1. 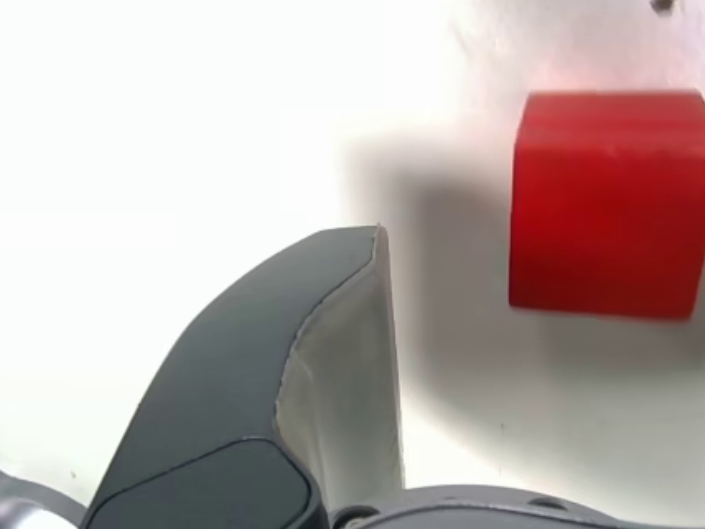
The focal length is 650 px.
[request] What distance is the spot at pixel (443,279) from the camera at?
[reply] 0.198m
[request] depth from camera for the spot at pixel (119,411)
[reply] 0.280m
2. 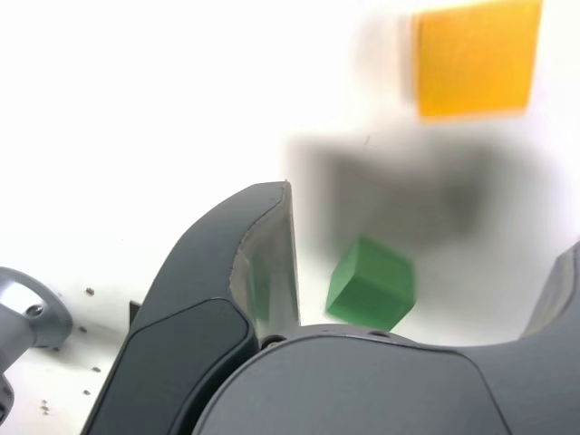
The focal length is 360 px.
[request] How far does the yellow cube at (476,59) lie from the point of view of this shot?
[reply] 0.132m
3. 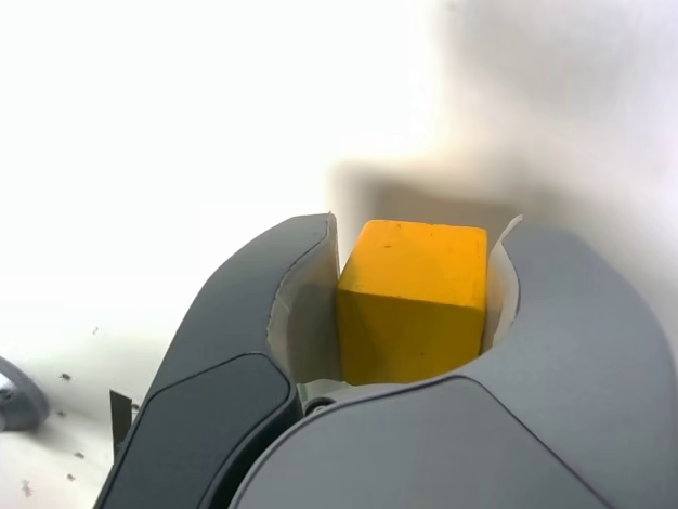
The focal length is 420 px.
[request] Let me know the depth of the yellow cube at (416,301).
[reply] 0.108m
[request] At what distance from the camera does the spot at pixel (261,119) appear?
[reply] 0.182m
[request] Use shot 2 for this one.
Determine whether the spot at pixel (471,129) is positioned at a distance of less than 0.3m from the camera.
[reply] yes
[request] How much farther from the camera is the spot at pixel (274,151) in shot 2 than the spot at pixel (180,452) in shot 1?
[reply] 0.140m
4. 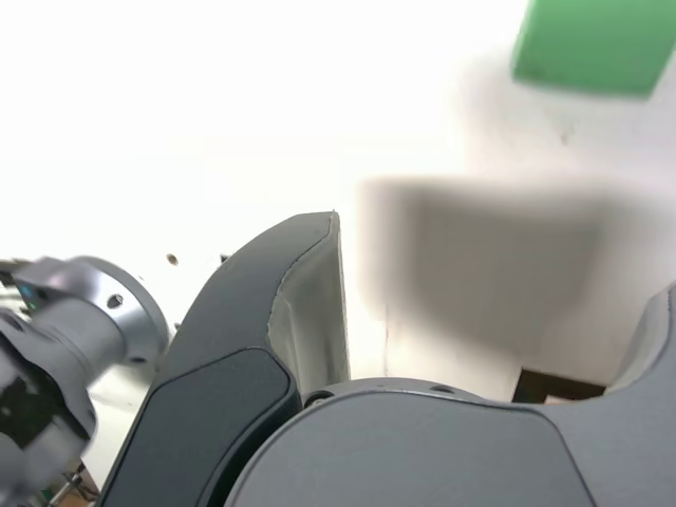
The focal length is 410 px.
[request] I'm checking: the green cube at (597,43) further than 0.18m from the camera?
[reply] no
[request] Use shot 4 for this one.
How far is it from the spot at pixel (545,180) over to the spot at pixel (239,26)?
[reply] 0.156m
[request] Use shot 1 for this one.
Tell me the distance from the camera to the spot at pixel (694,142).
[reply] 0.120m
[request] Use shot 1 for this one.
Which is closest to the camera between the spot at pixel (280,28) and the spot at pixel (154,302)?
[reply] the spot at pixel (280,28)
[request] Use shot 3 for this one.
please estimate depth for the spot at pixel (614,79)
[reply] 0.142m
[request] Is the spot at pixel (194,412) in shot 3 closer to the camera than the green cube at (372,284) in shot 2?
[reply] yes
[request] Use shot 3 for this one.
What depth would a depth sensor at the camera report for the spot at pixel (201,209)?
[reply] 0.217m
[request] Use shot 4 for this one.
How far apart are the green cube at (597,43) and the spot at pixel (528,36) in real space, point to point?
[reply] 0.019m
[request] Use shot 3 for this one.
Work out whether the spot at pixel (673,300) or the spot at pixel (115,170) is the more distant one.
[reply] the spot at pixel (115,170)
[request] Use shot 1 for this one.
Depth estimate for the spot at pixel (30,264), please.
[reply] 0.250m
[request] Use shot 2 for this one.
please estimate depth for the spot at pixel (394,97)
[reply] 0.183m
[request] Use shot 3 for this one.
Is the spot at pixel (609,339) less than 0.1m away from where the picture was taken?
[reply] yes
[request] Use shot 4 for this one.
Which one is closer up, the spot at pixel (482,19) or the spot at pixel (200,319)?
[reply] the spot at pixel (200,319)
